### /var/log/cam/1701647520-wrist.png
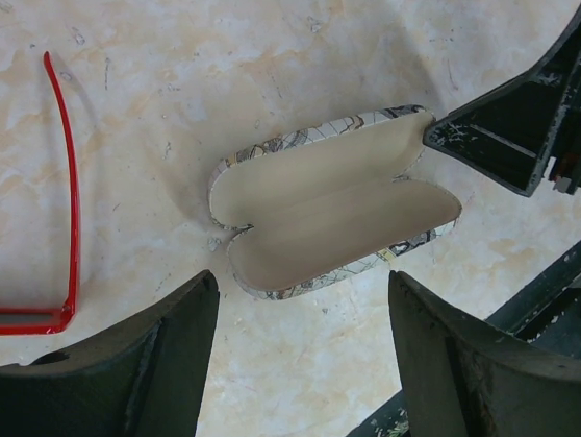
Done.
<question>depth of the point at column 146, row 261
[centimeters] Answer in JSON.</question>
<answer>{"value_cm": 24.8}</answer>
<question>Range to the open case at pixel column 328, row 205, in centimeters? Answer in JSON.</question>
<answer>{"value_cm": 28.4}</answer>
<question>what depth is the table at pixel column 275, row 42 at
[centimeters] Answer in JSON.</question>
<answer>{"value_cm": 28.4}</answer>
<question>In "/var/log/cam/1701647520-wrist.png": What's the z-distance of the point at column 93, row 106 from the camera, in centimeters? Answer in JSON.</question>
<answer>{"value_cm": 24.4}</answer>
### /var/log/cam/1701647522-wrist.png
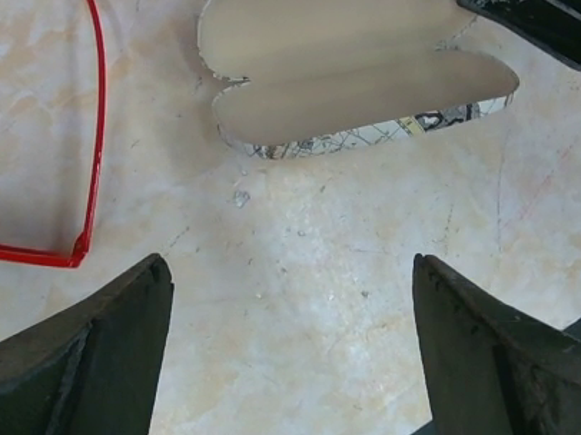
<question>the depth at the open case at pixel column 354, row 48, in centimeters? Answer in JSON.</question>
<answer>{"value_cm": 30.3}</answer>
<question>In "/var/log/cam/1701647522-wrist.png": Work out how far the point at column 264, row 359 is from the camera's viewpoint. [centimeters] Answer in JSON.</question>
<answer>{"value_cm": 30.0}</answer>
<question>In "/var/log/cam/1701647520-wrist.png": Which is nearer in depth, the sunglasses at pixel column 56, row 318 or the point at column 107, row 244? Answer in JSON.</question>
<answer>{"value": "sunglasses at pixel column 56, row 318"}</answer>
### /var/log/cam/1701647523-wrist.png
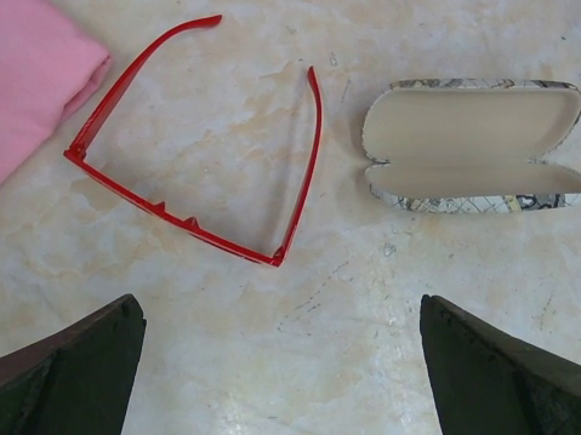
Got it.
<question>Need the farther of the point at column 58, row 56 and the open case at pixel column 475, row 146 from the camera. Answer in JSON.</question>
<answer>{"value": "open case at pixel column 475, row 146"}</answer>
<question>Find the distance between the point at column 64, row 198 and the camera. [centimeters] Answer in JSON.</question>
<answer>{"value_cm": 30.8}</answer>
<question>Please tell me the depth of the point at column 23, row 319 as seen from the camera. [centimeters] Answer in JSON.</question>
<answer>{"value_cm": 29.1}</answer>
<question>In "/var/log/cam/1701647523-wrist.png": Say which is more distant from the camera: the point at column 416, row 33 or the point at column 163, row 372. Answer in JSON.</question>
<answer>{"value": "point at column 416, row 33"}</answer>
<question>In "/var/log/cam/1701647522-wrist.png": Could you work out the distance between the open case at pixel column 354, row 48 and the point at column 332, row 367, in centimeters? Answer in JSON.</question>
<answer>{"value_cm": 17.6}</answer>
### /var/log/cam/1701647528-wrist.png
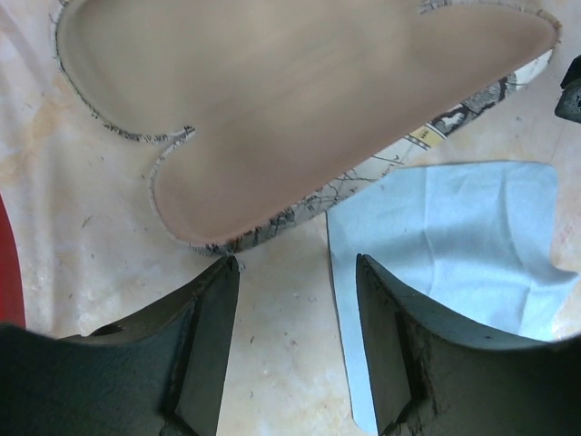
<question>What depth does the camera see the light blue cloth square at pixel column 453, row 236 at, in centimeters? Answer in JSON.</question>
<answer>{"value_cm": 18.2}</answer>
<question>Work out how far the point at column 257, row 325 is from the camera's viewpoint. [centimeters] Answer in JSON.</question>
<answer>{"value_cm": 16.2}</answer>
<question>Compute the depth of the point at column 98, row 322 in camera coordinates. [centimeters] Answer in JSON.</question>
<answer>{"value_cm": 14.4}</answer>
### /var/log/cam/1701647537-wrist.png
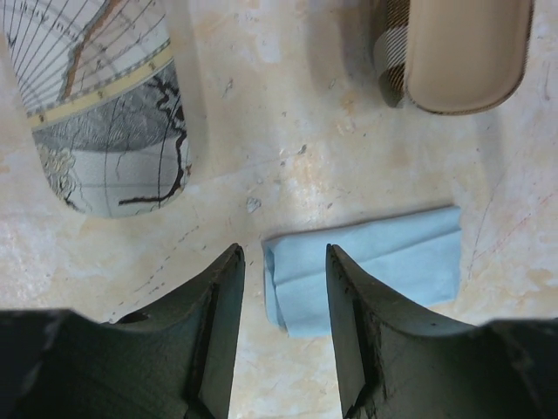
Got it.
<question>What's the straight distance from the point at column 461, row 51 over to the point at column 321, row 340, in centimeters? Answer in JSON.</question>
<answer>{"value_cm": 19.1}</answer>
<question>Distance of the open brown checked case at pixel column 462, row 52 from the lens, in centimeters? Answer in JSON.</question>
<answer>{"value_cm": 19.0}</answer>
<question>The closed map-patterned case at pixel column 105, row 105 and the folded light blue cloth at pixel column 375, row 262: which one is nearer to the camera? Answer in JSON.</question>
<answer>{"value": "closed map-patterned case"}</answer>
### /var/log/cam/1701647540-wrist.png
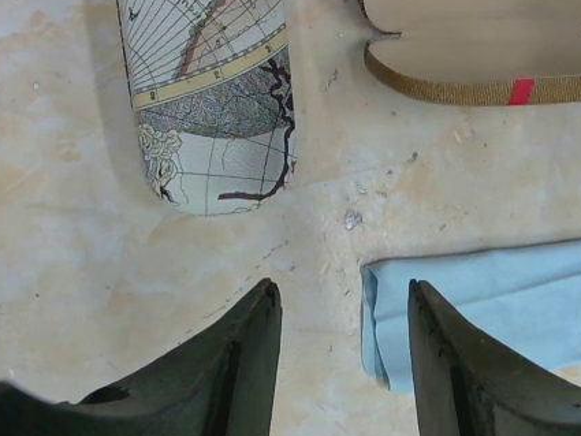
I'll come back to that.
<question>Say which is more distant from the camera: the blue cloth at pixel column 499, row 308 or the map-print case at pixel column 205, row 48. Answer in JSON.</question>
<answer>{"value": "blue cloth"}</answer>
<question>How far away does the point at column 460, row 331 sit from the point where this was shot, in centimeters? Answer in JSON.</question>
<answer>{"value_cm": 10.2}</answer>
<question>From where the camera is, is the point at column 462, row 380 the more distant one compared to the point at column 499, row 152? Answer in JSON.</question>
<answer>{"value": false}</answer>
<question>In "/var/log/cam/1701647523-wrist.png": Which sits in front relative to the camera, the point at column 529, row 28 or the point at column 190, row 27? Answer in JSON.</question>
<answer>{"value": "point at column 190, row 27"}</answer>
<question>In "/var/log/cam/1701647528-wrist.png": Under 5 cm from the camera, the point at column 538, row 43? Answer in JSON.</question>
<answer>{"value": false}</answer>
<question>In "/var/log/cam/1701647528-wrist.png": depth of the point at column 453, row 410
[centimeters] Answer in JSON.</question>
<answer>{"value_cm": 6.2}</answer>
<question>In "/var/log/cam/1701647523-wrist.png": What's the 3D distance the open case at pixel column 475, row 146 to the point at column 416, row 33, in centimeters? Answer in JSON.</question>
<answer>{"value_cm": 9.9}</answer>
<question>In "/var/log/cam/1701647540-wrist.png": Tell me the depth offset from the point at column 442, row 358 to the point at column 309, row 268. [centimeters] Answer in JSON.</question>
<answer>{"value_cm": 14.4}</answer>
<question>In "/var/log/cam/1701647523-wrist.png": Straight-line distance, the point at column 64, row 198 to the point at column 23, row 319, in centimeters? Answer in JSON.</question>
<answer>{"value_cm": 8.2}</answer>
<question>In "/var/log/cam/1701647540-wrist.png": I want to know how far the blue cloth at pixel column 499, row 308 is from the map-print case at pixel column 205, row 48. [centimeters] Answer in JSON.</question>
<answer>{"value_cm": 18.8}</answer>
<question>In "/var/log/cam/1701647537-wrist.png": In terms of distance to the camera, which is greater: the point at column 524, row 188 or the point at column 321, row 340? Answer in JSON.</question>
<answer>{"value": "point at column 524, row 188"}</answer>
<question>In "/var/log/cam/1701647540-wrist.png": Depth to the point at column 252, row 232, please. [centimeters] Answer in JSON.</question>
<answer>{"value_cm": 23.8}</answer>
